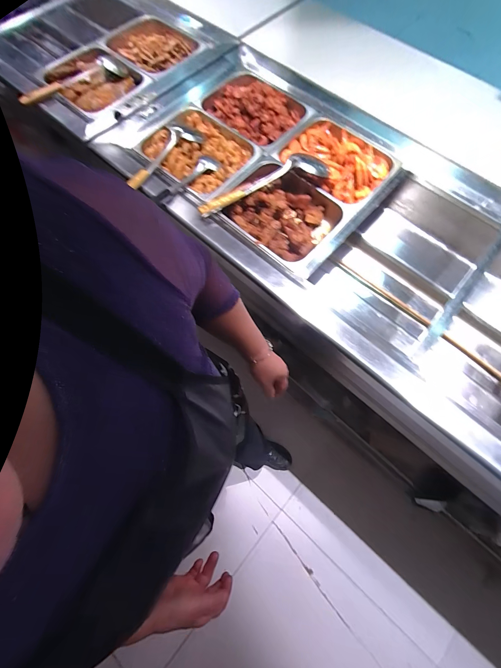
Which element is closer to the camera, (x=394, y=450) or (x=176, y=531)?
(x=176, y=531)

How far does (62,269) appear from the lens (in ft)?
0.556

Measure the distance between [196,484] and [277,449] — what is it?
107.1 centimetres

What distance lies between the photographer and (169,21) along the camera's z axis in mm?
944

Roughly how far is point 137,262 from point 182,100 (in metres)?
0.989

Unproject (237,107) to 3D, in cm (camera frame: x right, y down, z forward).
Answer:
(-4.0, -68.8, 84.2)

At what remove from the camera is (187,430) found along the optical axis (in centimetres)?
24.0

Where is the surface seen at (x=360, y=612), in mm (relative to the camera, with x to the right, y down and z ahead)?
(438, 1104, 1101)

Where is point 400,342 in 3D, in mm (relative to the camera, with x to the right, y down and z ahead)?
(433, 24, 802)

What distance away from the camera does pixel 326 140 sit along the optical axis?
0.857m

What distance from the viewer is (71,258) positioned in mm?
170

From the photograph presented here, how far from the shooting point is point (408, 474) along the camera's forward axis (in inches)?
41.01

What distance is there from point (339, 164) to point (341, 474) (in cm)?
119.9

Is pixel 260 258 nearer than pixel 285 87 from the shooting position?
Yes

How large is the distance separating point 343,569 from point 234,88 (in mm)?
1796

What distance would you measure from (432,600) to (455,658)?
176 mm

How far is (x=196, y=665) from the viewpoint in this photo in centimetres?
105.8

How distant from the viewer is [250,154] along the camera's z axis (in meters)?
0.799

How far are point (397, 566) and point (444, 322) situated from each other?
3.671ft

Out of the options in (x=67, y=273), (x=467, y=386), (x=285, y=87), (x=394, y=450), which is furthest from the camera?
(x=394, y=450)

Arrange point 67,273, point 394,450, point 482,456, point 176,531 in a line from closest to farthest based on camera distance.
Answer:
point 67,273, point 176,531, point 482,456, point 394,450

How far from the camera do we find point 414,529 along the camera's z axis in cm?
118.4

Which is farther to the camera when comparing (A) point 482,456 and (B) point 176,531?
(A) point 482,456
